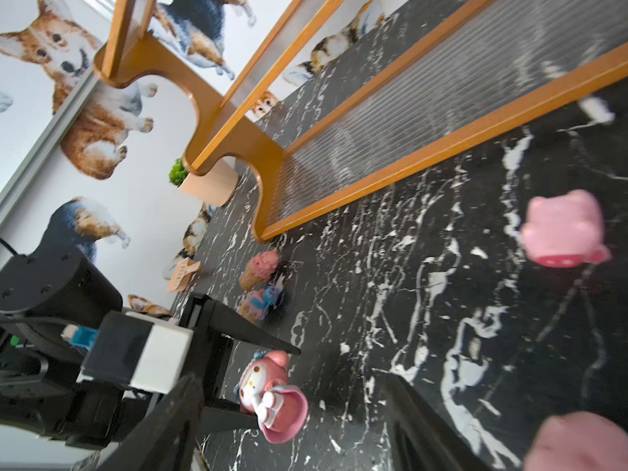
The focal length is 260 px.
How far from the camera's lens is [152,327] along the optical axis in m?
0.132

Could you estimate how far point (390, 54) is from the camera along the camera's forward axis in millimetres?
429

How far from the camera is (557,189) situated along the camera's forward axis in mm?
191

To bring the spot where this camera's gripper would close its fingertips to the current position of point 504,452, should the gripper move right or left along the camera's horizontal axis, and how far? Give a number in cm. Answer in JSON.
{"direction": "right", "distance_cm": 11.1}

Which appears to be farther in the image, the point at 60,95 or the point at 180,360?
the point at 60,95

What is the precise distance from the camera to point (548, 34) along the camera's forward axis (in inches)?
9.49

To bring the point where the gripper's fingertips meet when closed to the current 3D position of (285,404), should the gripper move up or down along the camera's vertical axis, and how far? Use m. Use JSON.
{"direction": "down", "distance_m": 0.060}

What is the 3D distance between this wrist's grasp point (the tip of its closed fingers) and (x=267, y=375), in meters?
0.118

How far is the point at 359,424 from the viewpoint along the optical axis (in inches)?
8.39

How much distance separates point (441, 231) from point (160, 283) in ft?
2.521

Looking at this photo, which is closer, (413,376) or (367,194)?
(413,376)

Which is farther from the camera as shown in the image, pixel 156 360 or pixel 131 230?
pixel 131 230

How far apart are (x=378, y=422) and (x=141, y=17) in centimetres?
45.8

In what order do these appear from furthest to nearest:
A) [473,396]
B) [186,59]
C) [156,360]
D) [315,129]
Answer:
[186,59]
[315,129]
[473,396]
[156,360]

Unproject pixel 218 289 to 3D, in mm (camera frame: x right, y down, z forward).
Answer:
(-200, 104, 528)

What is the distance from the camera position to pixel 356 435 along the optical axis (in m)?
0.210

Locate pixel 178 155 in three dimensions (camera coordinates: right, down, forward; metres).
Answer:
(-0.421, -0.230, 0.783)

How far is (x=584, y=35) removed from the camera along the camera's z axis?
0.219 metres

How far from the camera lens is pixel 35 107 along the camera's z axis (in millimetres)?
572

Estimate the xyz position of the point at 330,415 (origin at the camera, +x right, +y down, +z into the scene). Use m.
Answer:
(0.013, 0.149, 0.234)

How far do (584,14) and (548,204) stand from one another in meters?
0.174

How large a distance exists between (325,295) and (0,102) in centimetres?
82.7

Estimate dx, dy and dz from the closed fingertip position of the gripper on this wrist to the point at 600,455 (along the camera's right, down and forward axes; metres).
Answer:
(0.123, 0.031, 0.021)

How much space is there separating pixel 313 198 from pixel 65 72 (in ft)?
2.402

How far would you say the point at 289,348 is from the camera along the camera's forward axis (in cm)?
22.1

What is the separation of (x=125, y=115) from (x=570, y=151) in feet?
2.942

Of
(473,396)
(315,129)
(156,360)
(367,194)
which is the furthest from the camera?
(315,129)
